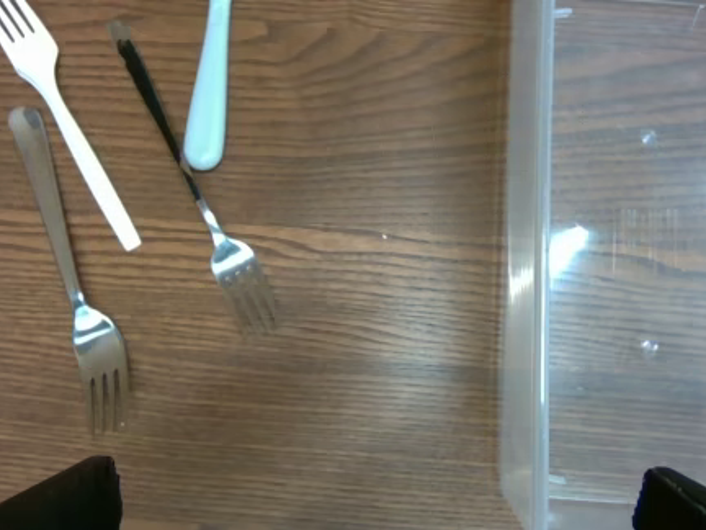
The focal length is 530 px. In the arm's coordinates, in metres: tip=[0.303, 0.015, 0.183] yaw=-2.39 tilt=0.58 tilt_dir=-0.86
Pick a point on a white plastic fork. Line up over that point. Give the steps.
White plastic fork: pixel (22, 33)
Going straight down, the gripper lands at: (368, 404)
Gap right in the picture: about -0.202 m
Gap up in the picture: about 0.207 m
Picture right, in the arm's axes = (cos(yaw), sin(yaw)) = (cos(-2.39), sin(-2.39)) = (-0.731, -0.683)
Picture up, in the arm's axes = (-sin(yaw), cos(yaw)) = (0.683, -0.731)
Move = gap right * picture right + gap up * picture up = -0.202 * (-0.731, -0.683) + 0.207 * (0.683, -0.731) = (0.289, -0.013) m
New position = tip + move = (0.303, 0.015) + (0.289, -0.013) = (0.592, 0.002) m
Distance to move = sqrt(0.289^2 + (-0.013)^2) = 0.289 m
Lined up before the move (within 0.02 m)? 0.289 >= 0.02, so no
